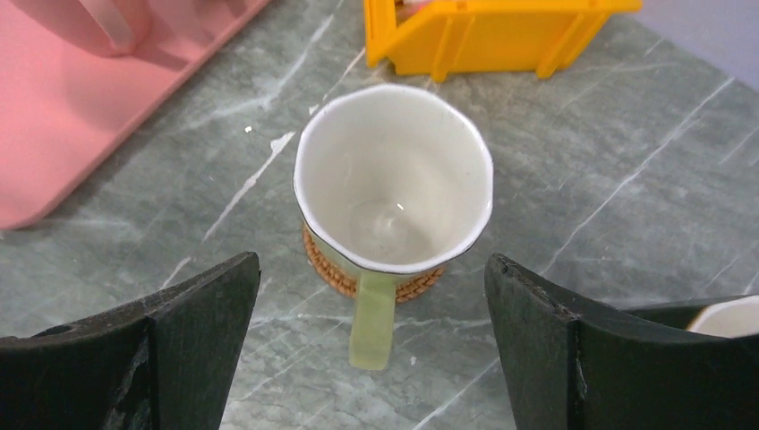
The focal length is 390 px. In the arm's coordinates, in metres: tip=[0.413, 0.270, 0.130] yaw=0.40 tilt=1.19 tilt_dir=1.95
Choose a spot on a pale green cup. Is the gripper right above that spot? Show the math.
Pale green cup: at (394, 175)
Where the gripper would land: (371, 262)
Gap right in the image ~ 0.013 m
Gap up in the image ~ 0.064 m
Image right, in the arm's axes = (cos(yaw), sin(yaw)) = (cos(0.40), sin(0.40)) = (0.921, 0.389)
Image up, in the arm's axes = (-sin(yaw), cos(yaw)) = (-0.389, 0.921)
Move = gap right * image right + gap up * image up = 0.013 * (0.921, 0.389) + 0.064 * (-0.389, 0.921) = (-0.013, 0.064) m
New position = tip + move = (0.413, 0.270) + (-0.013, 0.064) = (0.400, 0.334) m
Length of the move = sqrt((-0.013)**2 + 0.064**2) = 0.065 m
Lined up (within 0.02 m)? 0.065 >= 0.02, so no
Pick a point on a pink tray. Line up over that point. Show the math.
Pink tray: at (80, 98)
Where the gripper would land: (371, 262)
Gap right in the image ~ -0.213 m
Gap up in the image ~ 0.138 m
Image right, in the arm's axes = (cos(yaw), sin(yaw)) = (cos(0.40), sin(0.40)) = (0.921, 0.389)
Image up, in the arm's axes = (-sin(yaw), cos(yaw)) = (-0.389, 0.921)
Move = gap right * image right + gap up * image up = -0.213 * (0.921, 0.389) + 0.138 * (-0.389, 0.921) = (-0.250, 0.044) m
New position = tip + move = (0.413, 0.270) + (-0.250, 0.044) = (0.163, 0.314) m
Length of the move = sqrt((-0.250)**2 + 0.044**2) = 0.254 m
Lined up before the move (within 0.02 m)? 0.254 >= 0.02, so no
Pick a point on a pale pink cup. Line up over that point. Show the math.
Pale pink cup: at (104, 26)
Where the gripper would land: (371, 262)
Gap right in the image ~ -0.155 m
Gap up in the image ~ 0.140 m
Image right, in the arm's axes = (cos(yaw), sin(yaw)) = (cos(0.40), sin(0.40)) = (0.921, 0.389)
Image up, in the arm's axes = (-sin(yaw), cos(yaw)) = (-0.389, 0.921)
Move = gap right * image right + gap up * image up = -0.155 * (0.921, 0.389) + 0.140 * (-0.389, 0.921) = (-0.197, 0.069) m
New position = tip + move = (0.413, 0.270) + (-0.197, 0.069) = (0.216, 0.339) m
Length of the move = sqrt((-0.197)**2 + 0.069**2) = 0.209 m
Lined up before the move (within 0.02 m)? 0.209 >= 0.02, so no
